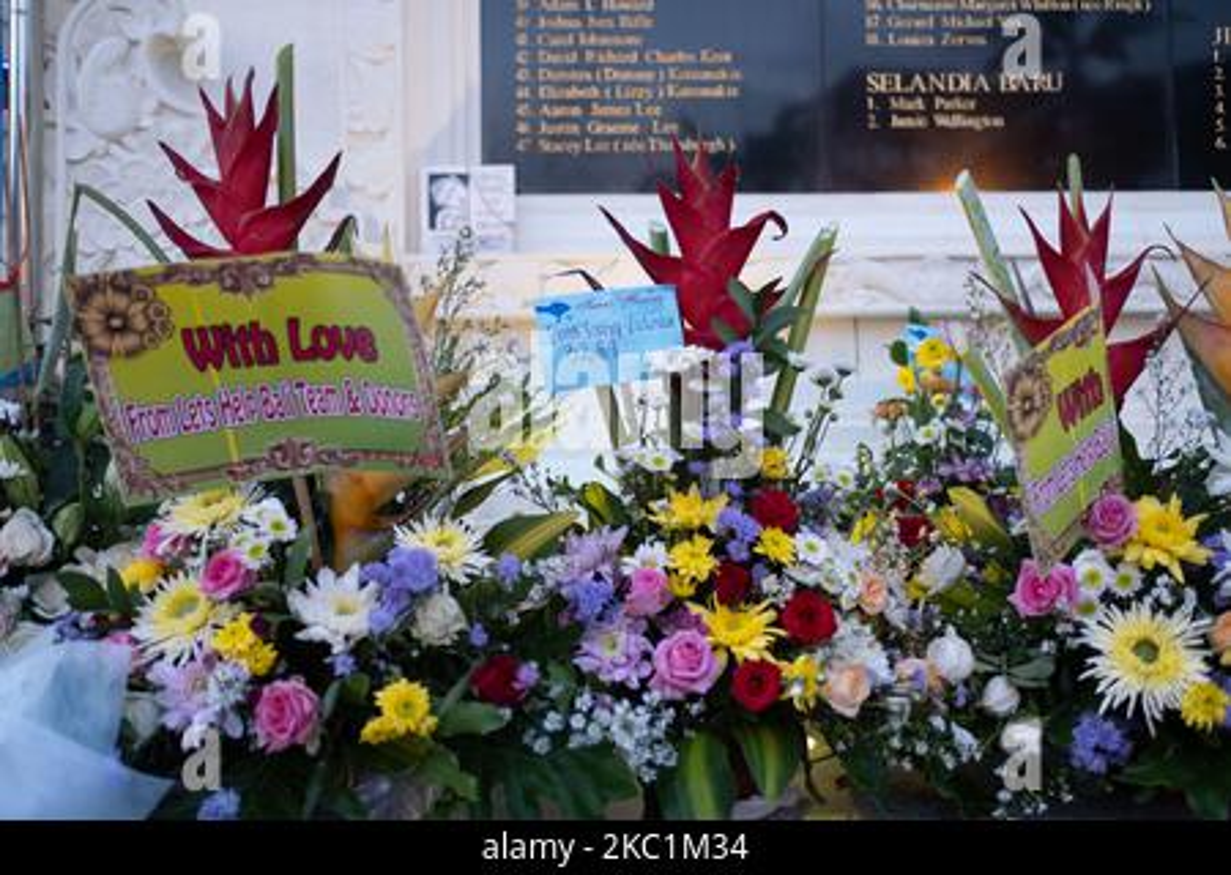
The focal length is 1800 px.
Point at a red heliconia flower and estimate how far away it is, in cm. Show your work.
Position in the image: (1081, 288)
Edges: (1060, 195), (1131, 386)
Size in pixels = sqrt((1131 - 1060)**2 + (386 - 195)**2) = 204 px
Actual size ~ 19.4 cm
Depth = focal length * actual size / size in pixels = 1800 * 19.4 / 204 = 171.2 cm
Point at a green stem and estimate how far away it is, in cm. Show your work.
Position in the image: (808, 310)
Edges: (781, 414), (827, 228)
Size in pixels = sqrt((827 - 781)**2 + (414 - 228)**2) = 192 px
Actual size ~ 18.5 cm
Depth = focal length * actual size / size in pixels = 1800 * 18.5 / 192 = 173.4 cm
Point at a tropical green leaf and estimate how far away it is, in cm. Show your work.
Position in the image: (529, 534)
Edges: (485, 545), (578, 520)
Size in pixels = sqrt((578 - 485)**2 + (545 - 520)**2) = 96 px
Actual size ~ 9.0 cm
Depth = focal length * actual size / size in pixels = 1800 * 9.0 / 96 = 168.8 cm
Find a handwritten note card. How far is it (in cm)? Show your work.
Position in the image: (605, 334)
Edges: (543, 354), (677, 315)
Size in pixels = sqrt((677 - 543)**2 + (354 - 315)**2) = 140 px
Actual size ~ 13.2 cm
Depth = focal length * actual size / size in pixels = 1800 * 13.2 / 140 = 169.7 cm
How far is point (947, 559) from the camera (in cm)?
168.2
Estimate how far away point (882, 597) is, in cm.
161.1
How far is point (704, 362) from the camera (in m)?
1.657
